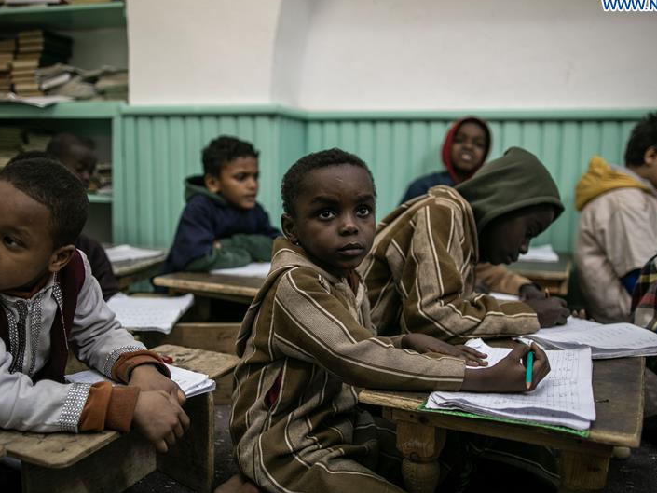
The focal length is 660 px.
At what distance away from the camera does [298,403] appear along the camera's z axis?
156 cm

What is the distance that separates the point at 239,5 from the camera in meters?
3.81

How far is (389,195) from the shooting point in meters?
4.16

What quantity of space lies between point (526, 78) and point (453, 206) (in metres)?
2.33

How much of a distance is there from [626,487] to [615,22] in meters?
2.79

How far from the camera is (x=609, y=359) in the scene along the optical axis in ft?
5.40

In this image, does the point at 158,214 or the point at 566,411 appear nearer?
the point at 566,411

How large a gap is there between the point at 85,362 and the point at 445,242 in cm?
102

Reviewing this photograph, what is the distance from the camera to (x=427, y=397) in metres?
1.37

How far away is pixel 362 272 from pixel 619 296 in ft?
5.28

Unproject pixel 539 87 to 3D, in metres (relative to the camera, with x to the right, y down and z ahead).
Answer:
(1.25, -0.94, 3.93)

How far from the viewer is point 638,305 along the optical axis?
7.15 feet

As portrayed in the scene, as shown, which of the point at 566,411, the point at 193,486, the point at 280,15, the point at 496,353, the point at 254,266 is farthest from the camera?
the point at 280,15

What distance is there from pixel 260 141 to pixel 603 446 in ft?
9.74

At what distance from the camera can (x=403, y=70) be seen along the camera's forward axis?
4126 millimetres

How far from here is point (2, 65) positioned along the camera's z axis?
4365mm

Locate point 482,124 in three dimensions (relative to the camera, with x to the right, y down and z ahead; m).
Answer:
(0.87, -0.69, 3.77)

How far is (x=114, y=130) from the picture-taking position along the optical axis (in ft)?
13.5

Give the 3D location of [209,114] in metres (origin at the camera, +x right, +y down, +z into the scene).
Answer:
(-0.71, -0.79, 3.96)

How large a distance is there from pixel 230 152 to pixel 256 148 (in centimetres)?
70

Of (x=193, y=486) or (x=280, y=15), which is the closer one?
(x=193, y=486)

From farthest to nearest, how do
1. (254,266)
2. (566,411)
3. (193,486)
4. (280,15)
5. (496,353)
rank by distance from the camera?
(280,15) → (254,266) → (193,486) → (496,353) → (566,411)
